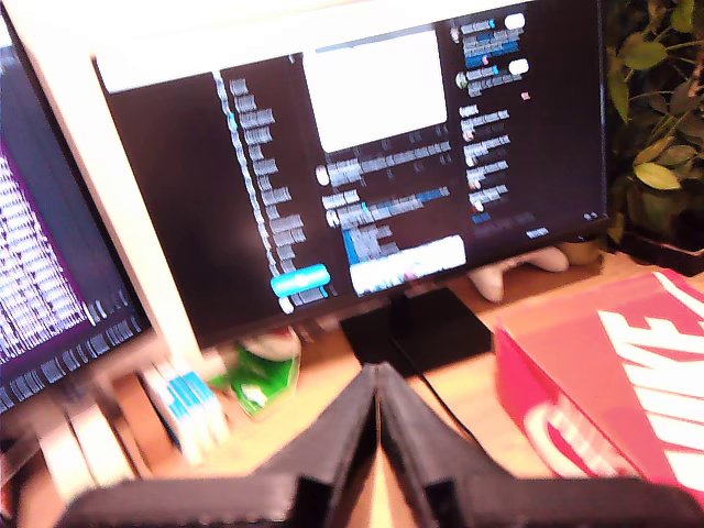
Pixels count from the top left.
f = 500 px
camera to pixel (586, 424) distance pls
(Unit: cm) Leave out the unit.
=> 40.5
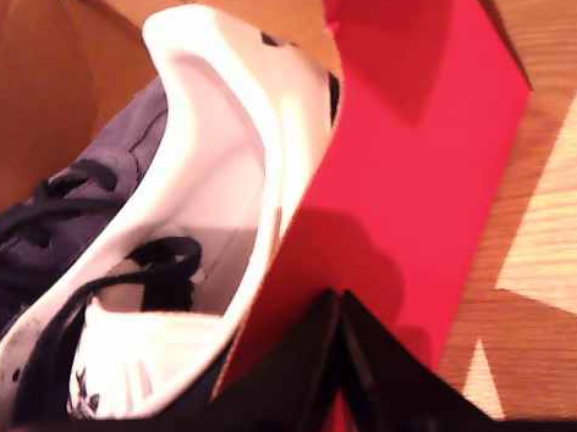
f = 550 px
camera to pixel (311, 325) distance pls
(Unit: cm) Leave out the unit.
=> 11.0
